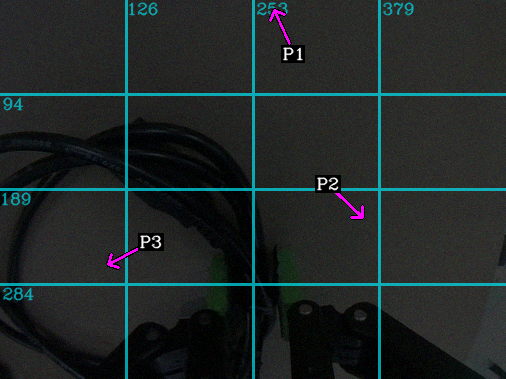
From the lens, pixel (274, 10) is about 12.3 centimeters away.
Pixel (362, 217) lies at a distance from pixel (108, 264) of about 12.4 centimeters.
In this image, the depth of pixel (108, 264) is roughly 15.1 centimeters.
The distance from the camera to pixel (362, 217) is 15.9 centimeters.
